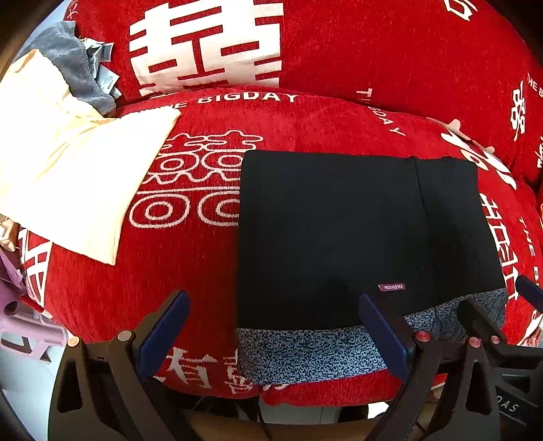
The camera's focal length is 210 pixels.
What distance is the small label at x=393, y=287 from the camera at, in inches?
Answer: 4.9 in
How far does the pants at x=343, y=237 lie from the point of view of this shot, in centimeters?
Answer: 14.7 cm
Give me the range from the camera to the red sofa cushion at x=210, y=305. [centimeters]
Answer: 18.4 cm
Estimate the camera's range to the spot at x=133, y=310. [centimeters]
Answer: 17.3 cm
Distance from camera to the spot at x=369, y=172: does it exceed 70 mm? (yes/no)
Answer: Yes
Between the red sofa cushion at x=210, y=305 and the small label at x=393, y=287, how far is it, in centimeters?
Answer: 15.7 cm
